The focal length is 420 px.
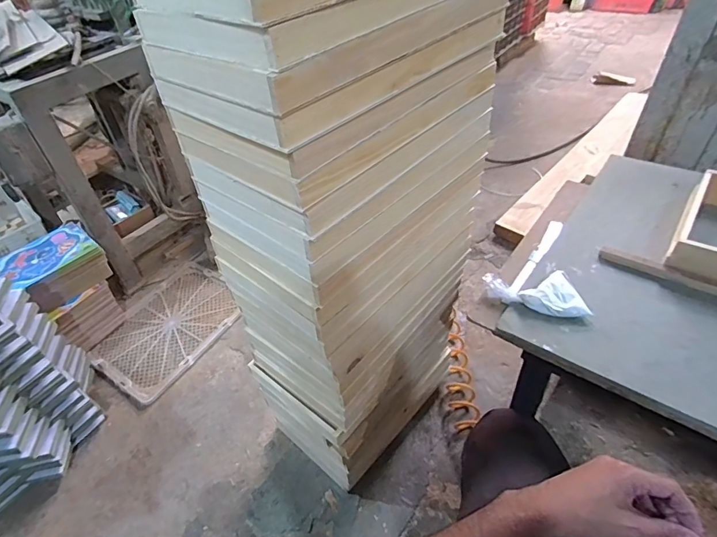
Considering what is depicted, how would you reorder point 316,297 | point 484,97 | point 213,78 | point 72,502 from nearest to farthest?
point 213,78 < point 316,297 < point 484,97 < point 72,502

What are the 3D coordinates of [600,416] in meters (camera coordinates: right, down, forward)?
(0.568, 0.353, 1.062)

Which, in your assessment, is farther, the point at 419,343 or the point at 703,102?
the point at 703,102

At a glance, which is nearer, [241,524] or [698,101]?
[241,524]

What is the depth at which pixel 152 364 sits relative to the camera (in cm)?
121.6

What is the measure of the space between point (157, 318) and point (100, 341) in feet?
0.599

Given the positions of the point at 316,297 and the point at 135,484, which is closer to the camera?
the point at 316,297

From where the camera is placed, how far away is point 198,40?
39.6 centimetres

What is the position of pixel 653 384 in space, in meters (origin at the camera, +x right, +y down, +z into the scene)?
(0.393, 0.156, 0.607)

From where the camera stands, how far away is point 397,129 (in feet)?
1.664

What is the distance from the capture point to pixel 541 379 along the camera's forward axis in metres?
0.742

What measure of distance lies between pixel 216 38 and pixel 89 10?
1157 millimetres

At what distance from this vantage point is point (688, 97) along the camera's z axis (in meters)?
1.334

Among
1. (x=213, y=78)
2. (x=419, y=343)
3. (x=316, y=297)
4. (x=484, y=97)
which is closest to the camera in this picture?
(x=213, y=78)

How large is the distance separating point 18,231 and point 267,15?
5.647 feet

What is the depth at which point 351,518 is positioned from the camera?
92.0cm

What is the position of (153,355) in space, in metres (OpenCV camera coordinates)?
(-0.629, 0.267, 1.238)

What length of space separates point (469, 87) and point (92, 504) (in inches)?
46.54

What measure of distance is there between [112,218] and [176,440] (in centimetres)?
84.1

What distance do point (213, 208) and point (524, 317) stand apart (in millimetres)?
512

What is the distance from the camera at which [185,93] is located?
18.06 inches

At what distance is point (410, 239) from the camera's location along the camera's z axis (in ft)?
2.106

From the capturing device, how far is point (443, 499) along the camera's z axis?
3.112 feet
